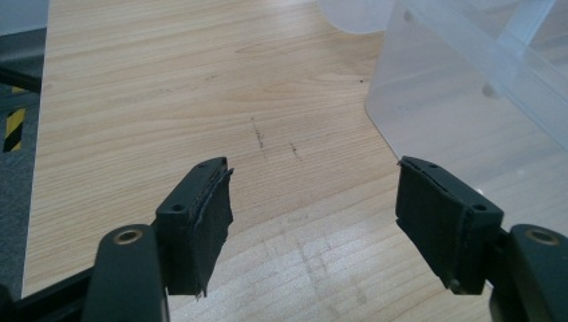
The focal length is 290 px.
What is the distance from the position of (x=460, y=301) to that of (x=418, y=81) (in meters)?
0.122

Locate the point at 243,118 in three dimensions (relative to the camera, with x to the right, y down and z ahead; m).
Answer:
(-0.032, -0.032, 0.222)

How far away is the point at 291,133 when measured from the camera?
0.214 m

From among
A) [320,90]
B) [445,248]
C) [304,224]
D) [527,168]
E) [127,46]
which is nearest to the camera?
[445,248]

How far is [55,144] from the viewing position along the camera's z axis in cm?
20.5

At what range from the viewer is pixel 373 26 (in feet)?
0.913

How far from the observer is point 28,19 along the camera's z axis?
109.6 cm

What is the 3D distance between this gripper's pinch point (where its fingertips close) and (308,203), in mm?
74

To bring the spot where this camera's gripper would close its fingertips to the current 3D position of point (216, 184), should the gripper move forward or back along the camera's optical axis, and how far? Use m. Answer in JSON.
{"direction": "back", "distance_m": 0.027}

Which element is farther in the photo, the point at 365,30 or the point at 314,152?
the point at 365,30

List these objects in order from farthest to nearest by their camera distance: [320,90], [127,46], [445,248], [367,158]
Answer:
[127,46], [320,90], [367,158], [445,248]

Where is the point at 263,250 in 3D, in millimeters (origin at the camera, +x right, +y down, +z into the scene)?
(-12, 52, 168)

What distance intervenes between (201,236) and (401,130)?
0.159 metres

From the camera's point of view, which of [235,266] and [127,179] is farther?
[127,179]

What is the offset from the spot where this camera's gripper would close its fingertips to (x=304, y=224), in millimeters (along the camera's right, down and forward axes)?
(3, 31, 63)

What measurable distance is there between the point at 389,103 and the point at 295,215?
98 millimetres

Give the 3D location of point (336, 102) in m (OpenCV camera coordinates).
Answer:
(0.042, -0.046, 0.232)

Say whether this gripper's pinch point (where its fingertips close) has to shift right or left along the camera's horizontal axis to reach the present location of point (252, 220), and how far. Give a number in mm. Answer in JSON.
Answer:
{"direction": "left", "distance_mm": 29}

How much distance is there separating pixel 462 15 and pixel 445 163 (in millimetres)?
77

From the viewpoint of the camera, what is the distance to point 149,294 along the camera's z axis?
0.051m

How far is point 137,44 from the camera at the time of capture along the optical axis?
267 mm

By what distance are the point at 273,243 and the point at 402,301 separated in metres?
0.076

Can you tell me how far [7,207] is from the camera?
31.16 inches

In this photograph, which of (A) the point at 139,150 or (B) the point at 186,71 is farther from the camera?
(B) the point at 186,71

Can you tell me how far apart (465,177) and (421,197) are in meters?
0.086

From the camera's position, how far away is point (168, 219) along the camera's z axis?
68 millimetres

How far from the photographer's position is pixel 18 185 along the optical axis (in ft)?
2.716
